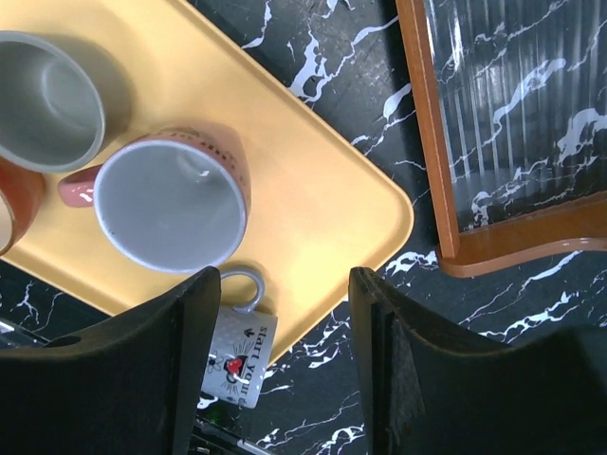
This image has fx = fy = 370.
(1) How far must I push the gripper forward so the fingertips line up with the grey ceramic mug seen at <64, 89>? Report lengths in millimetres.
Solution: about 121 millimetres
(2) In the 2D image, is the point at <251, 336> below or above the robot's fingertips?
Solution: below
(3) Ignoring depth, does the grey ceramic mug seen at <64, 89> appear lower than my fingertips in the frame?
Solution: no
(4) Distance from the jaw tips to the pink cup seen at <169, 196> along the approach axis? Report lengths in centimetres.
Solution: about 6.5 centimetres
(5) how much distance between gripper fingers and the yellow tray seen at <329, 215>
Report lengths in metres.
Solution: about 0.127 metres
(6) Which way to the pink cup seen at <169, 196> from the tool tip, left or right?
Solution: left
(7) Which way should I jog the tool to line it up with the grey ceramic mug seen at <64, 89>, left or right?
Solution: left
